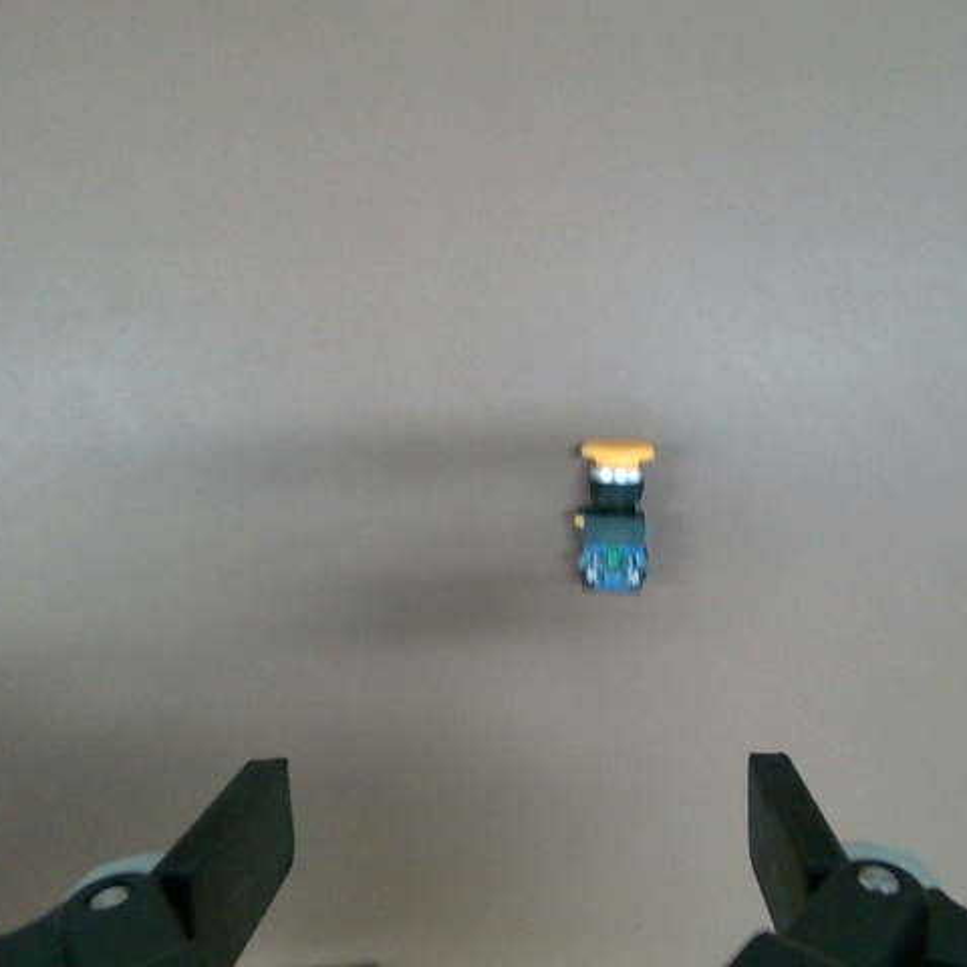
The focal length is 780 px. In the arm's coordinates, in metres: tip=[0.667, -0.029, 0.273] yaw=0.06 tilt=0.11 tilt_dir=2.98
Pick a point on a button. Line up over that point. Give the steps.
Button: pixel (613, 518)
Spot straight below the gripper: (594, 557)
Gap right in the picture: about 0.009 m
Gap up in the picture: about 0.019 m
Picture right, in the arm's axes = (cos(yaw), sin(yaw)) = (cos(0.06), sin(0.06)) = (0.998, 0.060)
Picture up, in the arm's axes = (-sin(yaw), cos(yaw)) = (-0.060, 0.998)
Move = gap right * picture right + gap up * picture up = 0.009 * (0.998, 0.060) + 0.019 * (-0.060, 0.998) = (0.008, 0.020) m
New position = tip + move = (0.667, -0.029) + (0.008, 0.020) = (0.675, -0.009) m
Length of the move = sqrt(0.008^2 + 0.020^2) = 0.022 m
Lined up to begin with (within 0.02 m)? 0.022 >= 0.02, so no
